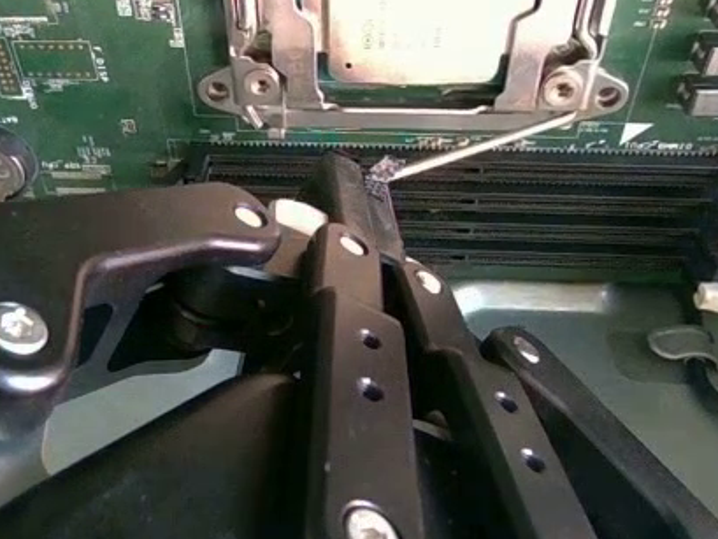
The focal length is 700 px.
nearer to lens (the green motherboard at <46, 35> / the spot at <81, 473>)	The spot at <81, 473>.
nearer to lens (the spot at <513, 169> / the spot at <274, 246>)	The spot at <274, 246>.
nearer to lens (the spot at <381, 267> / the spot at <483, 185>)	The spot at <381, 267>.
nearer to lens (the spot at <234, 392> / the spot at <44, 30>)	The spot at <234, 392>.
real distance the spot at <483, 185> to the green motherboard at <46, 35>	4.6 inches.
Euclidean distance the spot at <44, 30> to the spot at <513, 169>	4.8 inches.
